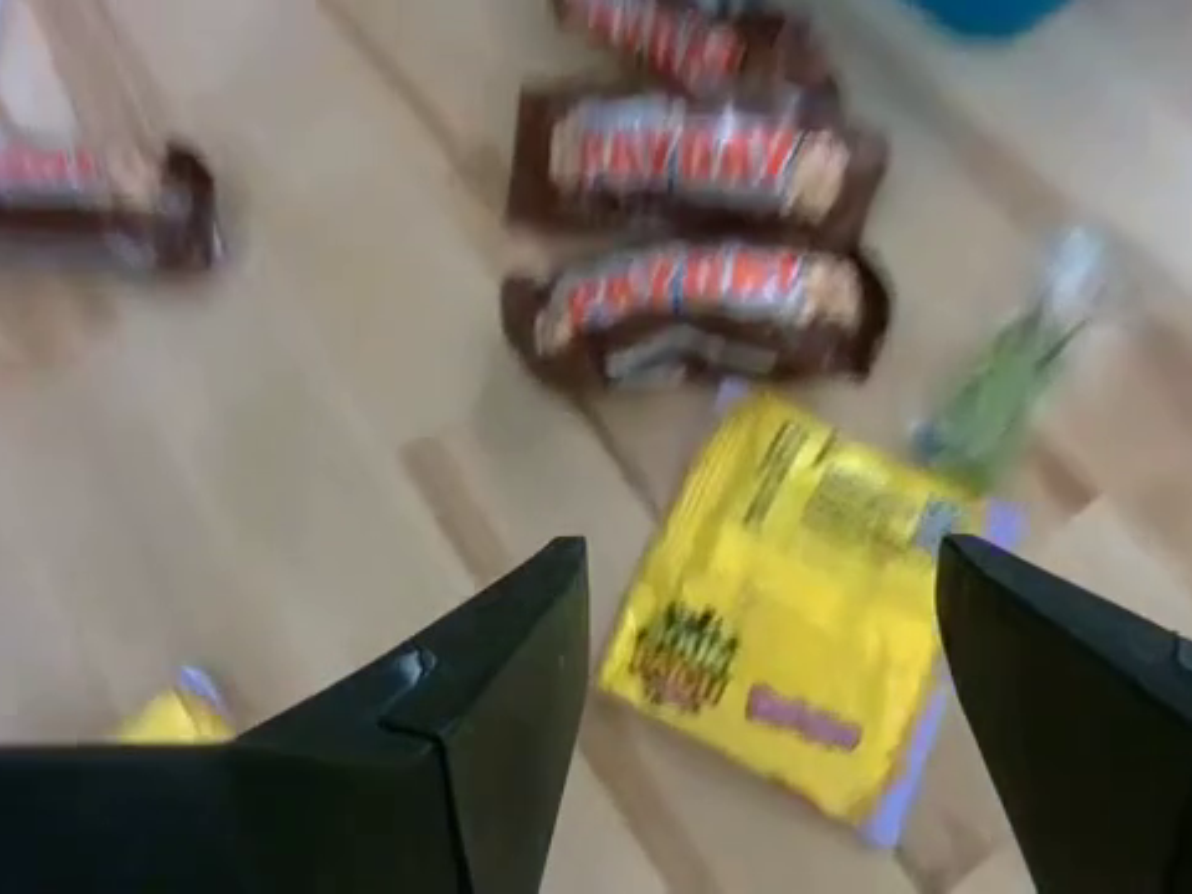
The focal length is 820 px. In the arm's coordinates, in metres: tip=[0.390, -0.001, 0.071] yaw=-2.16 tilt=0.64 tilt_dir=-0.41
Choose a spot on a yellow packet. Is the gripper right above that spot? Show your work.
Yellow packet: at (788, 609)
Going straight down, the gripper lands at: (803, 615)
Error right in the image ≈ -0.003 m
Error up in the image ≈ 0.001 m
Image right, in the arm's axes = (cos(yaw), sin(yaw)) = (cos(-2.16), sin(-2.16)) = (-0.556, -0.831)
Image up, in the arm's axes = (-sin(yaw), cos(yaw)) = (0.831, -0.556)
Move = error right × image right + error up × image up = -0.003 × (-0.556, -0.831) + 0.001 × (0.831, -0.556) = (0.002, 0.002) m
New position = tip + move = (0.390, -0.001) + (0.002, 0.002) = (0.392, 0.001) m
Length of the move = √(0.002² + 0.002²) = 0.003 m
Lined up (within 0.02 m)? 0.003 < 0.02, so yes
